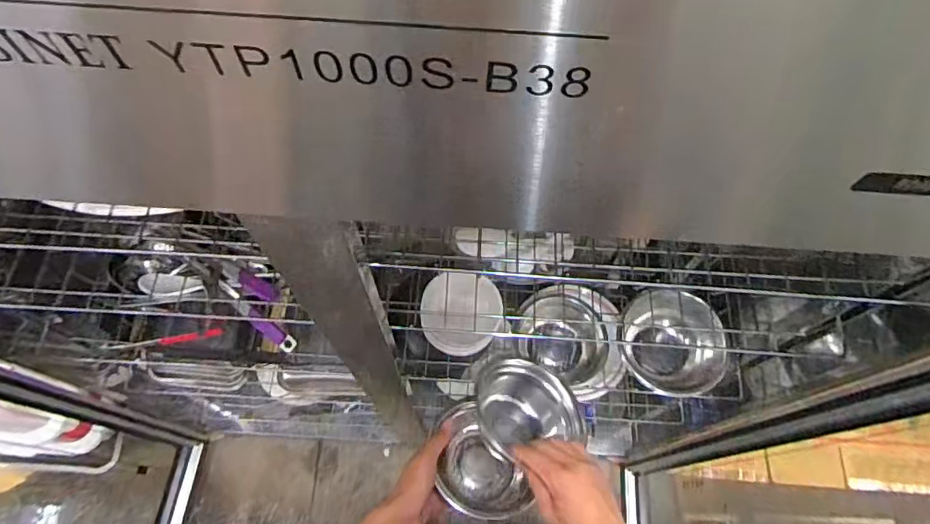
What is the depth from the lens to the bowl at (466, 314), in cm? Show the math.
Edge pixels: (461, 271), (461, 357)
Real span across the line of sight ≈ 13.9 cm
Span in the image = 357 − 271 = 86 px
Focal length ≈ 540 px
Depth = focal length × real span ÷ span in the image = 540 × 13.9 ÷ 86 = 87.3 cm
